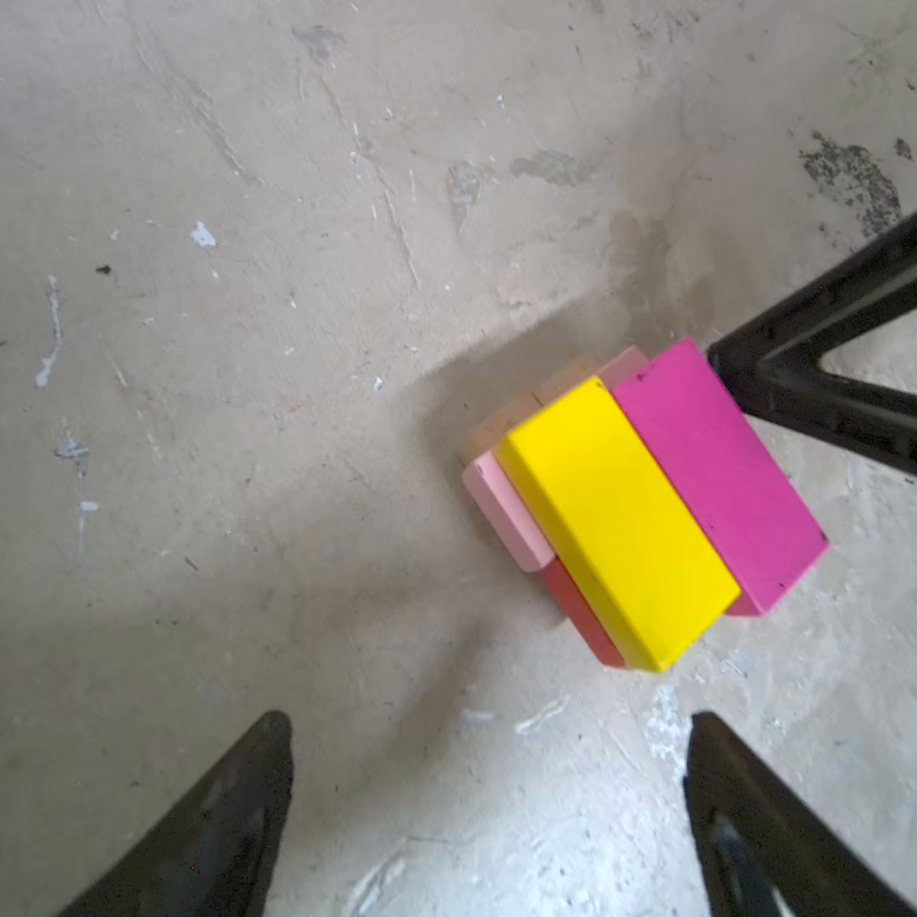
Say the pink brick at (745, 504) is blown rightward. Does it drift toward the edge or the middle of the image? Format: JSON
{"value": "the edge"}

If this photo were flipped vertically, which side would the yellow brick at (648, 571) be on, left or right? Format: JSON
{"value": "right"}

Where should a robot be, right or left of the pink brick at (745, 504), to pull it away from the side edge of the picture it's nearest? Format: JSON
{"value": "left"}

